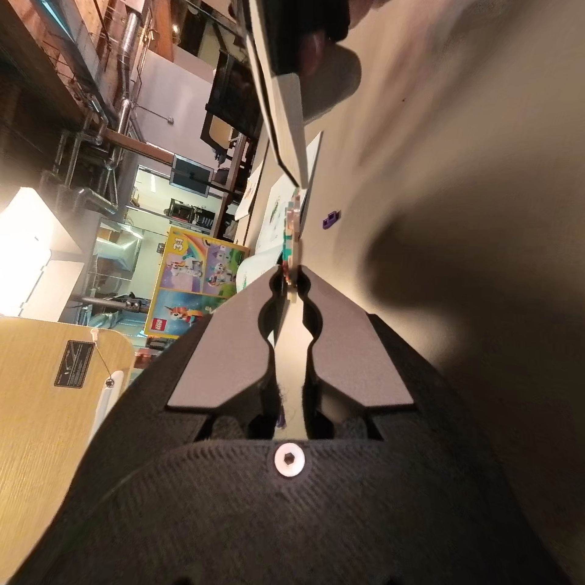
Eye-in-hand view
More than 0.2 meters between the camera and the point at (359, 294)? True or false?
False.

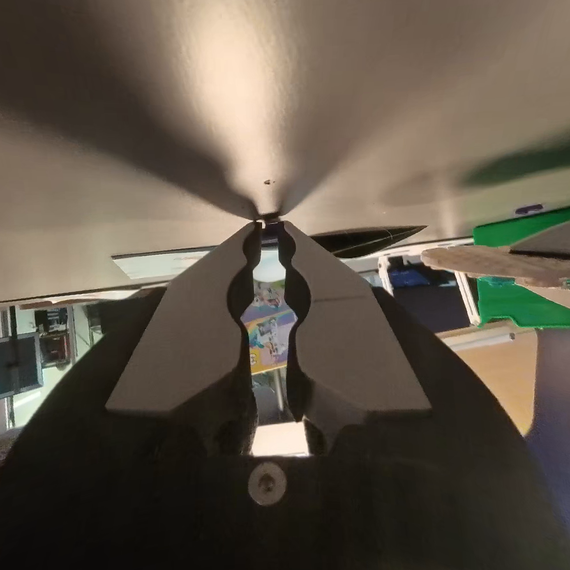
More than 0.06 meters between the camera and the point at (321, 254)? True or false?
True.

